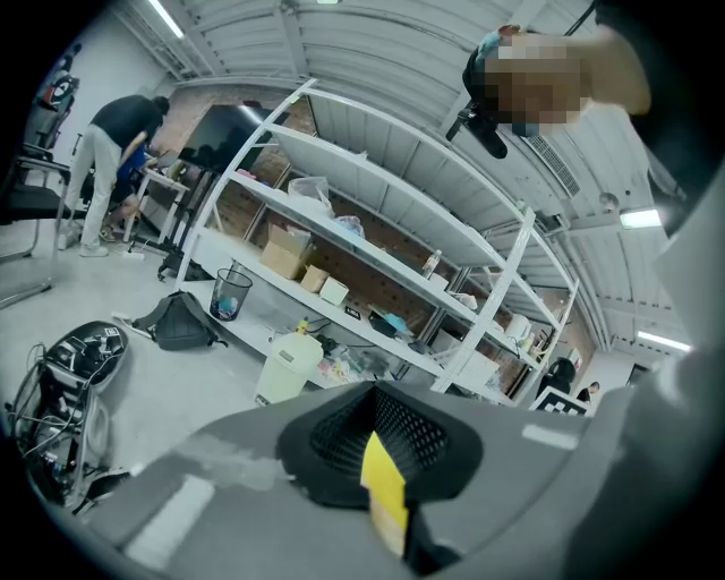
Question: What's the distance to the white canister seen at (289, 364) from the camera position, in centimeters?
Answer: Roughly 63.3cm.

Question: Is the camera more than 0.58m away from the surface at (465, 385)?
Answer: Yes.

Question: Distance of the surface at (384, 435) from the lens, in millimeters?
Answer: Maybe 85mm.

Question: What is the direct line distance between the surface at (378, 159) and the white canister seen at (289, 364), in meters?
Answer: About 1.664m.

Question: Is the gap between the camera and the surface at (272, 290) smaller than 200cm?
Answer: Yes.

